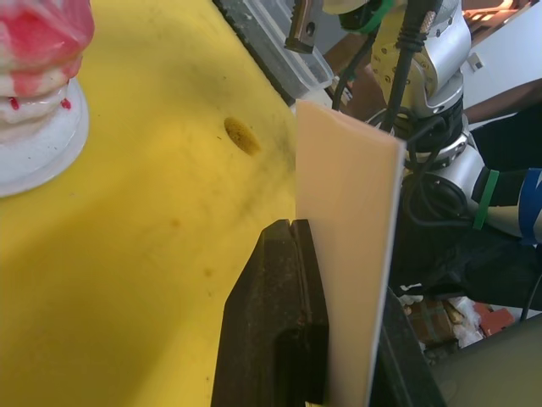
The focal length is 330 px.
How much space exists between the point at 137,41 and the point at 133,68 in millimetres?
36

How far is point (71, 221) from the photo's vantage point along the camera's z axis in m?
0.159

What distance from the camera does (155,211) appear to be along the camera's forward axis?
19.6cm

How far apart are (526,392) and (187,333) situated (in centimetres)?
19.5

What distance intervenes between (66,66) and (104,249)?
8.3 cm

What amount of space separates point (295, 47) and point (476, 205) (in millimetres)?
253

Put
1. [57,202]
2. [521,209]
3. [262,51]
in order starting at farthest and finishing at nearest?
[262,51] > [521,209] > [57,202]

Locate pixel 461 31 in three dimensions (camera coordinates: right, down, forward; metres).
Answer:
(0.135, -0.123, 0.231)

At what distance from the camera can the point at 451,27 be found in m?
0.227

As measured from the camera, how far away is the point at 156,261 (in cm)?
18.2

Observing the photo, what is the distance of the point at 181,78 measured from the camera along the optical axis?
0.280m

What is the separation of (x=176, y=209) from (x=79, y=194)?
0.056 meters

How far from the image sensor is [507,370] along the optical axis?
208 mm

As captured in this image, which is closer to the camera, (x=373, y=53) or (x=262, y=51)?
(x=373, y=53)

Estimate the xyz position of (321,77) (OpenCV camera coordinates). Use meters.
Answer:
(0.075, -0.189, 0.489)

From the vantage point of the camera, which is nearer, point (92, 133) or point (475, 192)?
point (92, 133)

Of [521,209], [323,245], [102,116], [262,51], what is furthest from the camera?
[262,51]

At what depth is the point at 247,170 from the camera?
287mm

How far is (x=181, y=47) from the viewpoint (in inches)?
11.98

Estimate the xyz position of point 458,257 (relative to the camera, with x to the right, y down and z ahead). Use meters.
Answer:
(0.528, 0.143, 0.932)

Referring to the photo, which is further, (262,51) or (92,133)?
(262,51)

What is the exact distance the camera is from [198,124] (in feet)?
0.878

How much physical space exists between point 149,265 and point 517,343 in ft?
0.781
